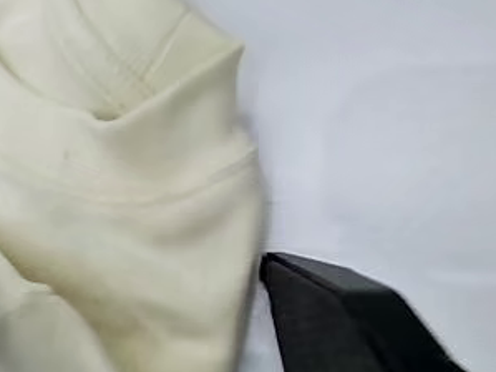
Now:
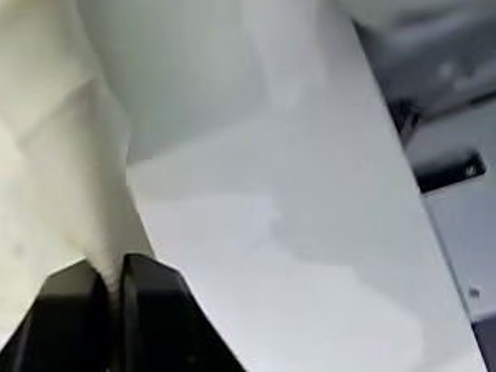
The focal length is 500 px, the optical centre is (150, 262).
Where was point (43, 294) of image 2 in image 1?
on the gripper
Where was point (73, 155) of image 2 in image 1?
moved
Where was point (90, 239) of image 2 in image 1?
moved
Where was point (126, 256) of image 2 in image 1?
on the gripper
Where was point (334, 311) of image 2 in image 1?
out of view
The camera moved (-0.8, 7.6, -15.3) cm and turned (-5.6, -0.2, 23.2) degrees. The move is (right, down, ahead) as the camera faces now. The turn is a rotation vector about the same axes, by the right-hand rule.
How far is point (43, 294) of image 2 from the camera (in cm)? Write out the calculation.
Match in image 1: it moves with the camera, so can't triangulate
Depth ≈ 7.8 cm
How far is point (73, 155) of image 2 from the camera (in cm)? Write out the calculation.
Match in image 1: it moved, so can't triangulate
Depth ≈ 9.4 cm
